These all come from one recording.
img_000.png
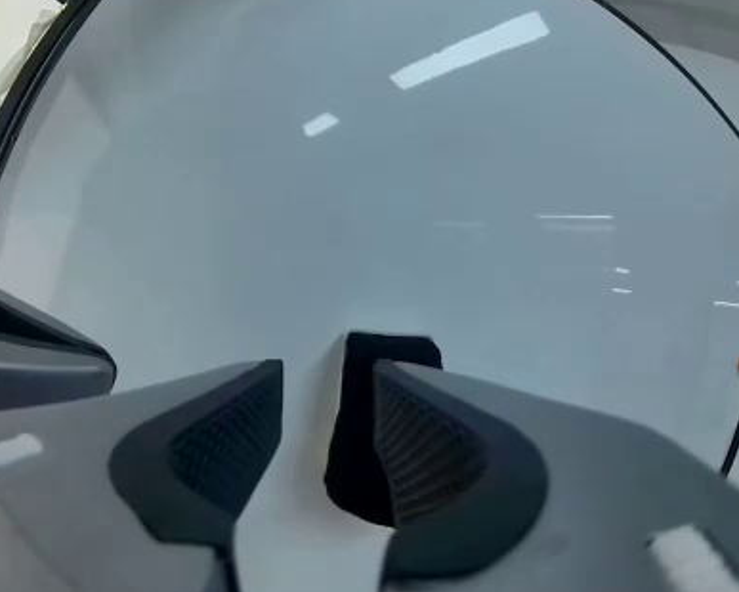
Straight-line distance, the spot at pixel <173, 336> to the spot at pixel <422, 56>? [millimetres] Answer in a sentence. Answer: I get 305mm.
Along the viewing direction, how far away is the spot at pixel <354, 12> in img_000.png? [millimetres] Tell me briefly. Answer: Looks like 178mm.
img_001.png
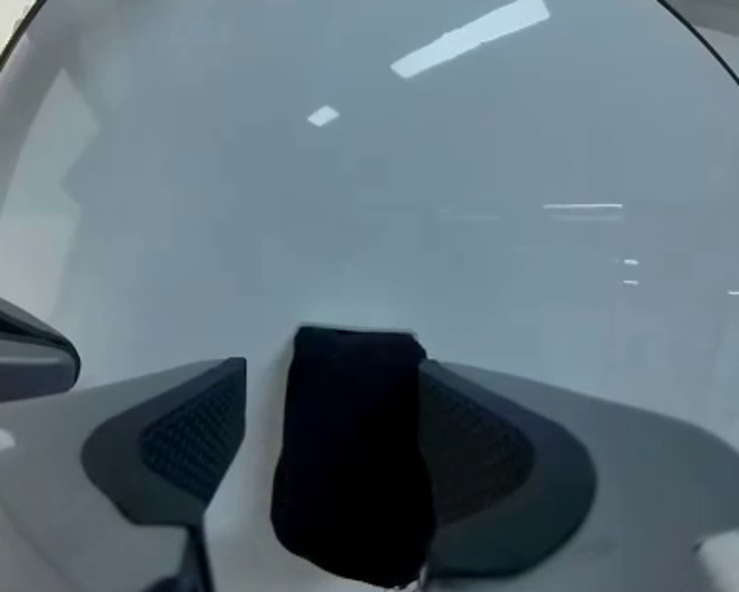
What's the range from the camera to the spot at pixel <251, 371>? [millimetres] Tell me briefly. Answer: Somewhere near 153mm.
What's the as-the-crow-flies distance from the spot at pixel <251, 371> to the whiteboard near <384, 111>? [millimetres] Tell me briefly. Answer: Close to 169mm.
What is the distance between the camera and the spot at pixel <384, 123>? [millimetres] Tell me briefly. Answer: Depth: 150mm.
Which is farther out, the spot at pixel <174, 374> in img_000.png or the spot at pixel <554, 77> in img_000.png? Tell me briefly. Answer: Probably the spot at pixel <554, 77> in img_000.png.
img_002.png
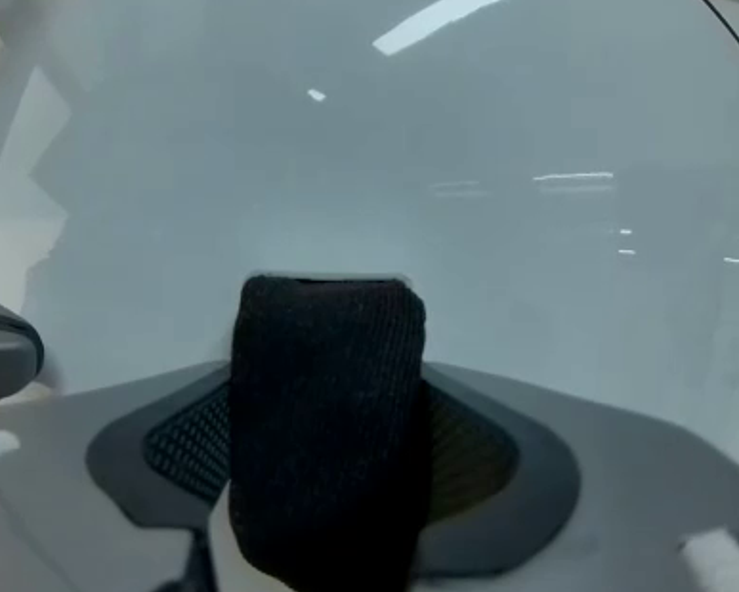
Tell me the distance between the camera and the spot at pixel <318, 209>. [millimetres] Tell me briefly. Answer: Approximately 114mm.
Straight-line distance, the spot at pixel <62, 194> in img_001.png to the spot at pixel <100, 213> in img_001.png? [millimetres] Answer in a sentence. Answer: That's roughly 42mm.
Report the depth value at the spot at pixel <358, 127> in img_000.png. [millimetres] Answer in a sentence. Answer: The depth is 189mm.
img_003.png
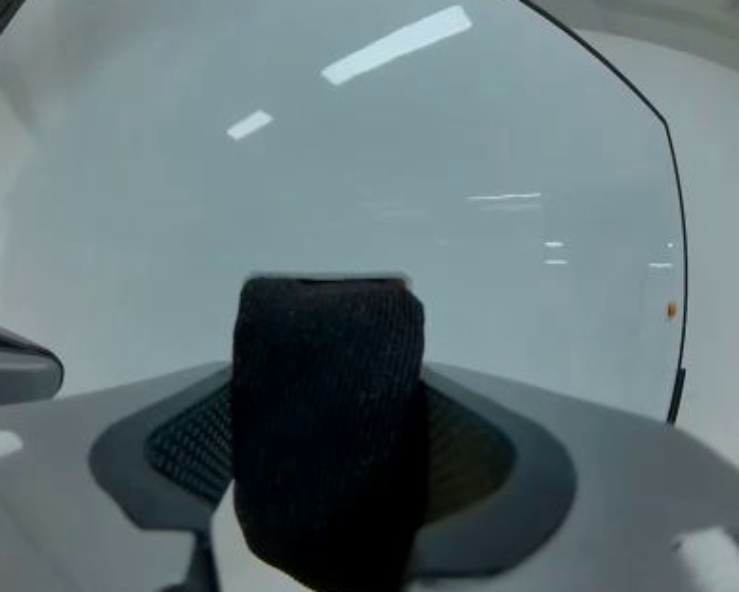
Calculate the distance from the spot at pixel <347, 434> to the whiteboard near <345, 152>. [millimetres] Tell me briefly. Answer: 204mm or so.
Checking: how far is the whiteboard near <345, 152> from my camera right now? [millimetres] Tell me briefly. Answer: Maybe 216mm.
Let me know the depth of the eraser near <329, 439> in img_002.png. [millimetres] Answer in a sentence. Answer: The camera is 96mm from the eraser near <329, 439> in img_002.png.
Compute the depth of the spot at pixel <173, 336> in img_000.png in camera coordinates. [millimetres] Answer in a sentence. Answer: I'd estimate 181mm.
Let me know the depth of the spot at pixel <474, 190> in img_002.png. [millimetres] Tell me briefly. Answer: Maybe 125mm.
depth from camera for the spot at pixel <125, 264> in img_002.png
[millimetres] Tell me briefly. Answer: Around 104mm.
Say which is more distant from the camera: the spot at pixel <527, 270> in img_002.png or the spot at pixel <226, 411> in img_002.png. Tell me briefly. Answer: Farther: the spot at pixel <527, 270> in img_002.png
